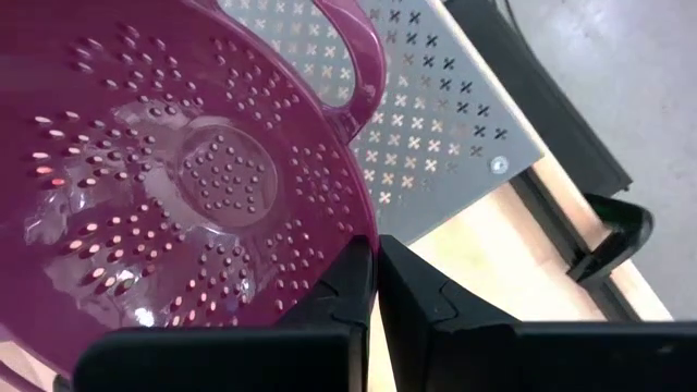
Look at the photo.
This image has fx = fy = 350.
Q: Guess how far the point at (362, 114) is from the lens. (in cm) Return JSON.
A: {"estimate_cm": 10.1}
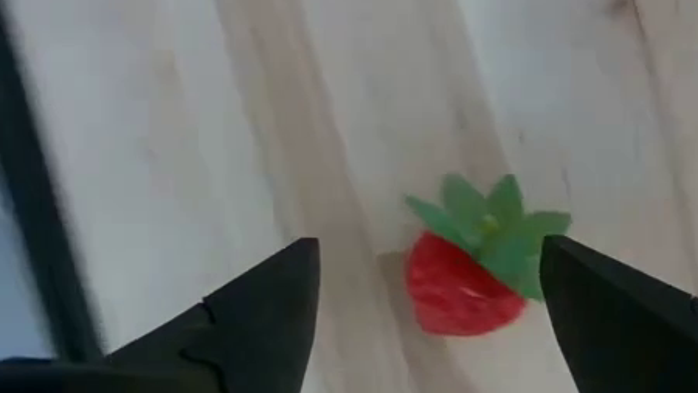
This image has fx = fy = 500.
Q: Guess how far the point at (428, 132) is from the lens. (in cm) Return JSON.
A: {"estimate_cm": 14.5}
